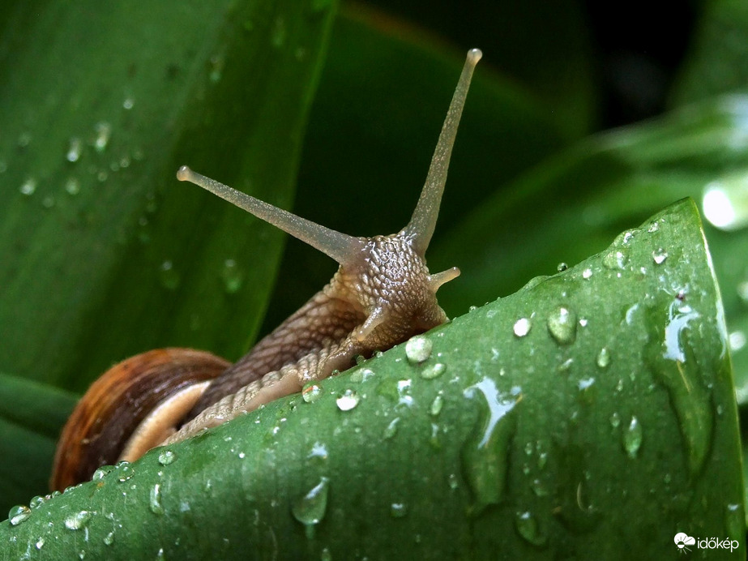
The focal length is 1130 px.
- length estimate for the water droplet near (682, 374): 1.2 centimeters
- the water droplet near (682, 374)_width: 0.5 centimeters
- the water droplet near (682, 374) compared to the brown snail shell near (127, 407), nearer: the water droplet
